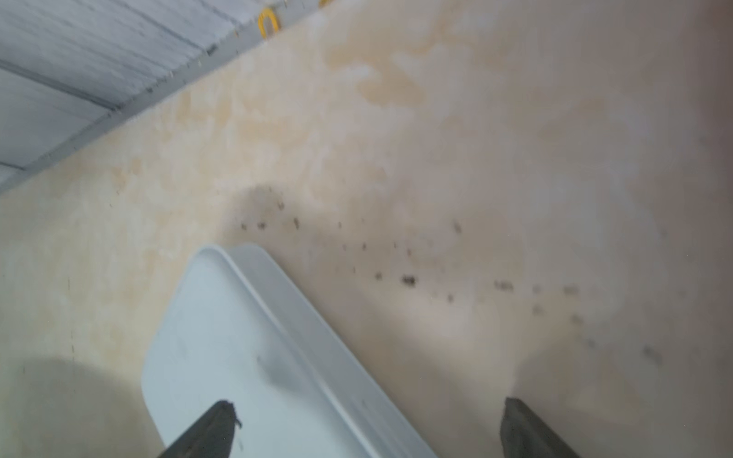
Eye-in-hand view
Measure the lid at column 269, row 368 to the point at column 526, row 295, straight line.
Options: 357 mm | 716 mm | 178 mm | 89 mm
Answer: 89 mm
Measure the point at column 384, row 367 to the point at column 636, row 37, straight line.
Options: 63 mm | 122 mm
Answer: 122 mm
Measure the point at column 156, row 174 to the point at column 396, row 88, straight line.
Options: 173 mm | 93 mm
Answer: 173 mm
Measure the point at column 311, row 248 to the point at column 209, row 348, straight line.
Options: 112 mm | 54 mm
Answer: 54 mm
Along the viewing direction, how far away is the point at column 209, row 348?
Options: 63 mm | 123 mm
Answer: 123 mm
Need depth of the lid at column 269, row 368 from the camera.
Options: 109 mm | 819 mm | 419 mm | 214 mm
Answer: 109 mm
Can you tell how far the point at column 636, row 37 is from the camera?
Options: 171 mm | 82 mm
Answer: 82 mm
